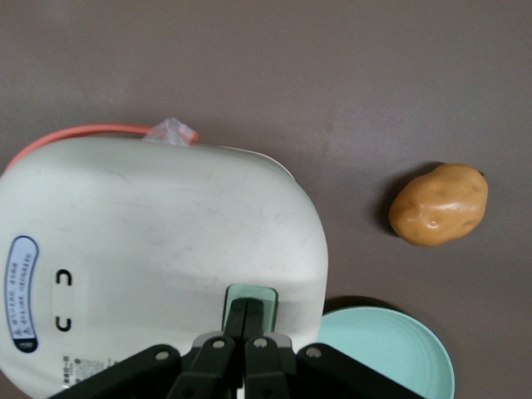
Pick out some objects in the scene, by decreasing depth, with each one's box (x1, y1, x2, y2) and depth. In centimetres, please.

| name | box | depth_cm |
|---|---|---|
| light turquoise plate | [318, 307, 455, 399] | 35.0 |
| yellow potato | [389, 164, 488, 246] | 27.7 |
| white plastic appliance | [0, 137, 328, 398] | 15.2 |

